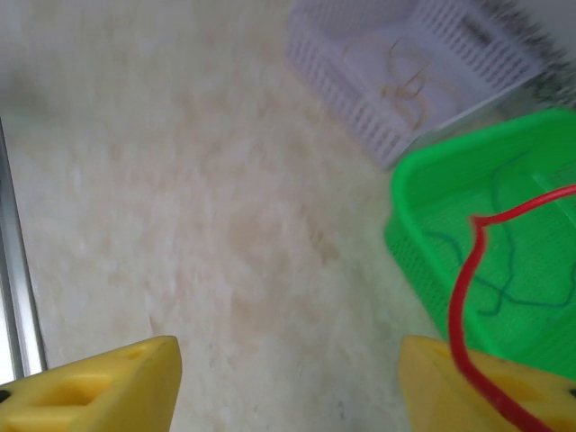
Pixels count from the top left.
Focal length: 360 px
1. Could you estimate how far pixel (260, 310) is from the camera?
about 13.7 inches
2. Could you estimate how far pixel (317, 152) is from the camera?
about 18.1 inches
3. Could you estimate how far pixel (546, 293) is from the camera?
about 17.2 inches
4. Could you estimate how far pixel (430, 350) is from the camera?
about 3.1 inches
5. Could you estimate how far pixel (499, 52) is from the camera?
about 22.7 inches
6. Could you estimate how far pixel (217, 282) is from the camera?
about 13.8 inches
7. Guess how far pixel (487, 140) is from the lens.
about 16.1 inches
